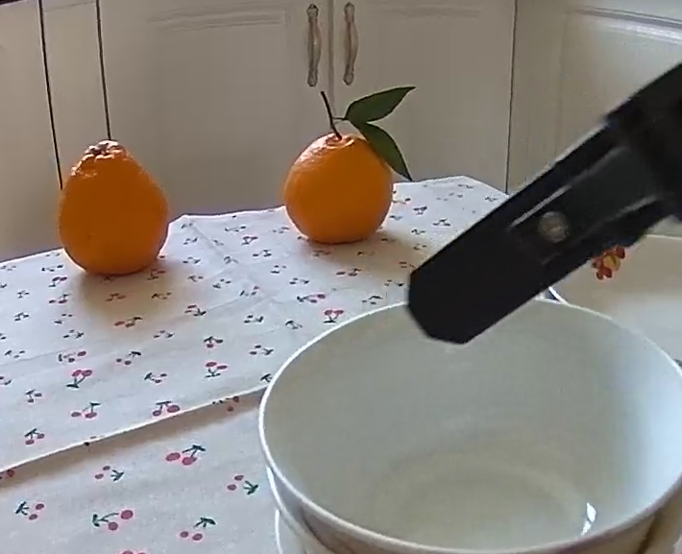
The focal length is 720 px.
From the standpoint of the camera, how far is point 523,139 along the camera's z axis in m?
1.352

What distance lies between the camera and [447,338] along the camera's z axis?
0.481 ft

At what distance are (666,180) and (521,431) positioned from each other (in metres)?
0.119

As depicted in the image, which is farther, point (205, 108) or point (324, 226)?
point (205, 108)

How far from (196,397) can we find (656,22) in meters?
0.946

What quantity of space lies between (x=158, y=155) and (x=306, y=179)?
68.2cm

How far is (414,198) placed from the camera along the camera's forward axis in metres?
0.635

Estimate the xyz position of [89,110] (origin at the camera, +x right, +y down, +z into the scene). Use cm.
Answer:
(-39.1, -27.0, 105.5)

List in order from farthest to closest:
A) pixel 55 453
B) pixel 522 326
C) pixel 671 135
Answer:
pixel 55 453
pixel 522 326
pixel 671 135

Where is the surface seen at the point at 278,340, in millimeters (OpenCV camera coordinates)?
(-35, 35, 398)

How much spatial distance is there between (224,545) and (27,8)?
38.27 inches

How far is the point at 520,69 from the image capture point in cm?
131.4

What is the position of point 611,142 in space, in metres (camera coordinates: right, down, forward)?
(0.043, -0.023, 0.109)

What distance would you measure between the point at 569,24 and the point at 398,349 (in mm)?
1125

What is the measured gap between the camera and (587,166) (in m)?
0.114

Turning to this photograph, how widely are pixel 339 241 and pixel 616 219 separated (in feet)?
1.390

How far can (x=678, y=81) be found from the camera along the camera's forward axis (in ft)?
0.333

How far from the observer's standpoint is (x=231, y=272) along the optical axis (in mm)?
489

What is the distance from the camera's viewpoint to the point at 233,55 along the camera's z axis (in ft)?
3.676

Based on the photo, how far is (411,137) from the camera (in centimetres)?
130.0

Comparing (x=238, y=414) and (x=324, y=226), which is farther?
(x=324, y=226)

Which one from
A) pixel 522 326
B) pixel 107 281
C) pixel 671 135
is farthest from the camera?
pixel 107 281

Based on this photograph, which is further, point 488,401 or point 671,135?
point 488,401
